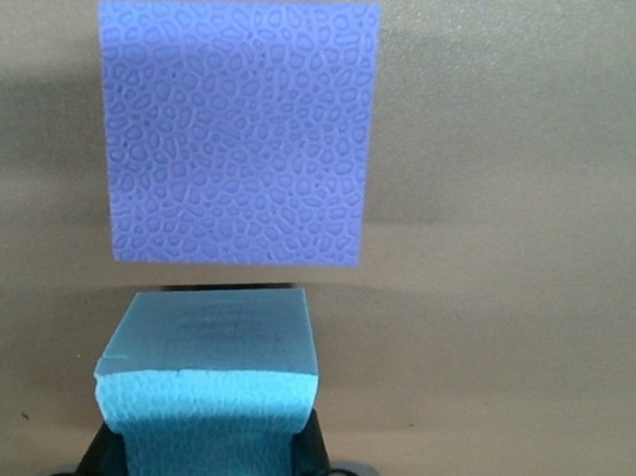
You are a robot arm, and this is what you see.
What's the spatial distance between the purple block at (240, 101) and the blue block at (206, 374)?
approximately 6.5 centimeters
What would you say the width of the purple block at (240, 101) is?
approximately 5.9 centimeters
